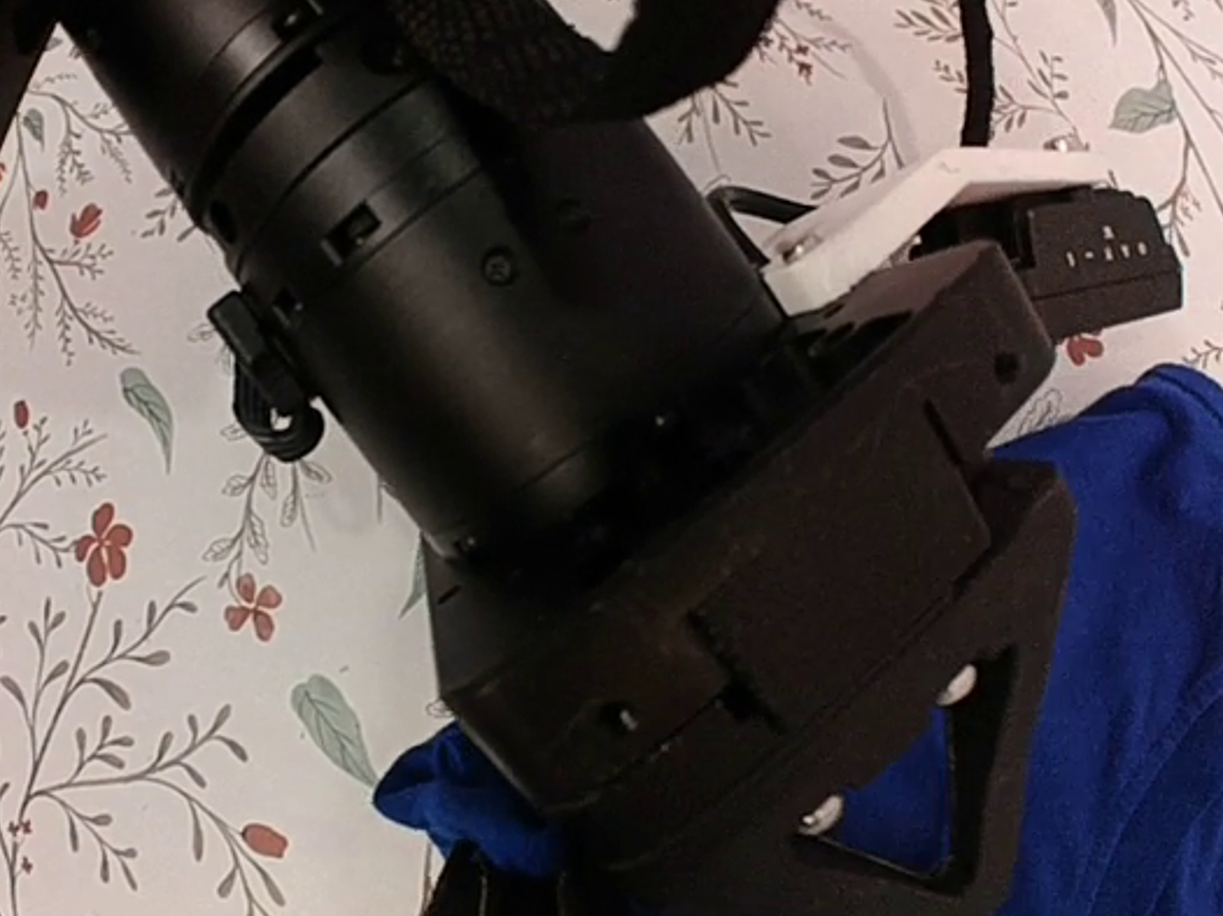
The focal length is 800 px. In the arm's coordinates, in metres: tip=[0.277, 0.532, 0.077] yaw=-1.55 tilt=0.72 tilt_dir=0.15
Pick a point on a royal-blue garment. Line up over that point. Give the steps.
Royal-blue garment: pixel (1133, 877)
Where the gripper would land: (524, 848)
Gap right in the picture ~ 0.116 m
Gap up in the picture ~ -0.031 m
Picture right, in the arm's axes = (cos(yaw), sin(yaw)) = (cos(-1.55), sin(-1.55)) = (0.021, -1.000)
Picture up, in the arm's axes = (-sin(yaw), cos(yaw)) = (1.000, 0.021)
Move = gap right * picture right + gap up * picture up = 0.116 * (0.021, -1.000) + (-0.031) * (1.000, 0.021) = (-0.029, -0.117) m
Goal = tip + move = (0.277, 0.532) + (-0.029, -0.117) = (0.248, 0.415) m
Length of the move = sqrt((-0.029)**2 + (-0.117)**2) = 0.121 m
Already lined up (within 0.02 m)? 0.121 >= 0.02, so no
